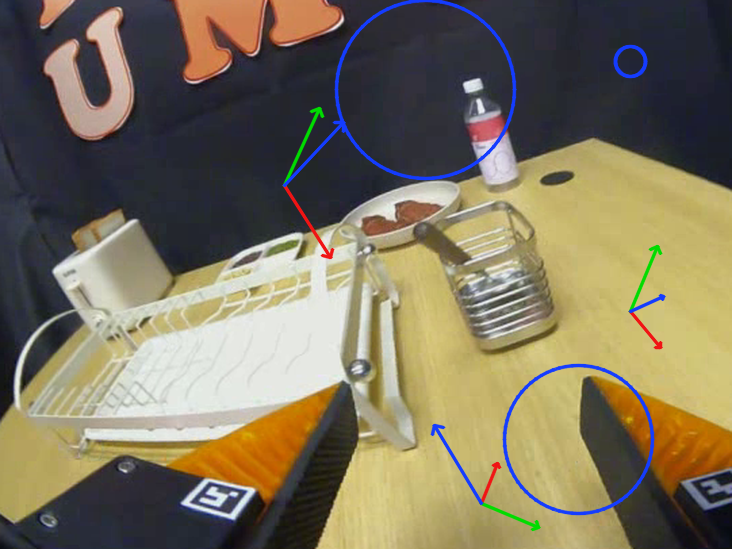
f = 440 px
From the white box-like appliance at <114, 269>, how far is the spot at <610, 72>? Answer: 96.8 centimetres
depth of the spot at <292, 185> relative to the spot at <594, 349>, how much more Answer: 55.5 centimetres
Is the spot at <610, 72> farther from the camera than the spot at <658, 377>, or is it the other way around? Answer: the spot at <610, 72>
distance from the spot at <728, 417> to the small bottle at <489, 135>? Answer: 53.2 centimetres
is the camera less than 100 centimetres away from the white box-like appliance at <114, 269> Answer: yep
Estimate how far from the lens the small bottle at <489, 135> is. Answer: 59.0 centimetres
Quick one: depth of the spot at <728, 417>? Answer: 17.8 centimetres
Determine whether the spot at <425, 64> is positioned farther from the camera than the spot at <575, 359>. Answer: yep
